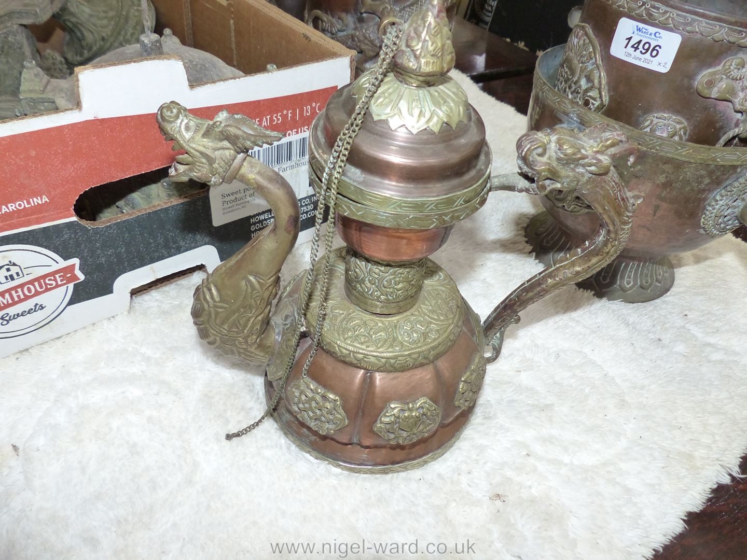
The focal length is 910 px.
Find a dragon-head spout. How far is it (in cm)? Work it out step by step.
Location: (209, 141)
Edges: (164, 137), (279, 138)
Apparent span = sqrt((279 - 164)^2 + (138 - 137)^2) = 115 px
Actual span ≈ 6.6 cm
Distance from the camera = focal length * actual span / apparent span = 910 * 6.6 / 115 = 52.2 cm
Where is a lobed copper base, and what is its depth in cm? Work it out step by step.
Location: (358, 451)
Edges: (281, 429), (444, 453)
Apparent span = sqrt((444 - 281)^2 + (453 - 429)^2) = 165 px
Actual span ≈ 11.8 cm
Distance from the camera = focal length * actual span / apparent span = 910 * 11.8 / 165 = 65.1 cm
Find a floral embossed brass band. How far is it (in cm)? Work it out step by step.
Location: (390, 331)
Edges: (308, 326), (463, 320)
Apparent span = sqrt((463 - 308)^2 + (326 - 320)^2) = 155 px
Actual span ≈ 10.5 cm
Distance from the camera = focal length * actual span / apparent span = 910 * 10.5 / 155 = 61.6 cm
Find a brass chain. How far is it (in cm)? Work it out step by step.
Location: (330, 199)
Edges: (252, 429), (393, 23)
Apparent span = sqrt((393 - 252)^2 + (429 - 23)^2) = 430 px
Actual span ≈ 24.2 cm
Distance from the camera = focal length * actual span / apparent span = 910 * 24.2 / 430 = 51.2 cm
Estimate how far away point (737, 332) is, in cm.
79.9
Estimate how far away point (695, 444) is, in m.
0.707
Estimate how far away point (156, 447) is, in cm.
66.7
